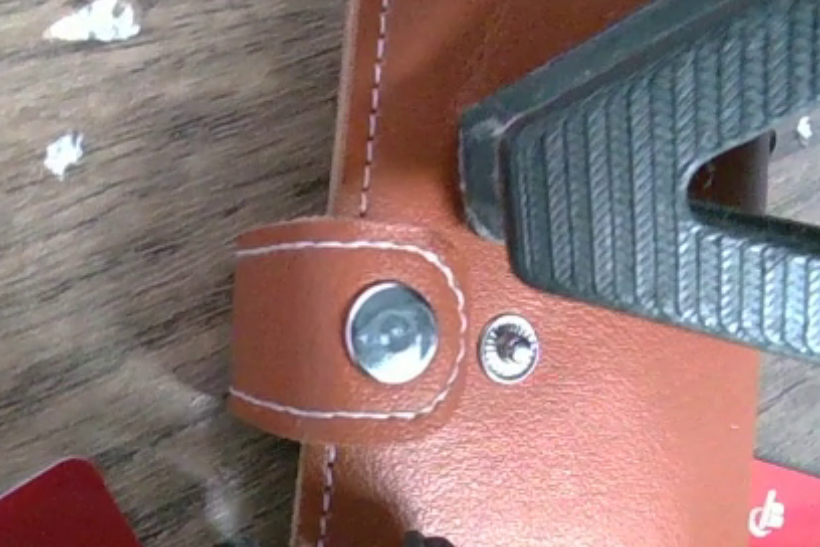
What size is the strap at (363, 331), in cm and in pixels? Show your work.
Physical size ~ 2.4 cm
Opposite edges: (234, 326), (463, 336)
Size in the image = sqrt((463 - 234)**2 + (336 - 326)**2) = 229 px
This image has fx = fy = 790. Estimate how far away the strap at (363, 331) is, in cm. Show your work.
Distance = focal length * physical size / size in the image = 790 * 2.4 / 229 = 8.3 cm
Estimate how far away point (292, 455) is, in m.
0.10
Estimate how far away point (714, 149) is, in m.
0.06
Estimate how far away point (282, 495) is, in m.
0.10
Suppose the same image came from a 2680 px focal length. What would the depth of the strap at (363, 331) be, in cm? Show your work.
Distance = focal length * physical size / size in the image = 2680 * 2.4 / 229 = 28.1 cm
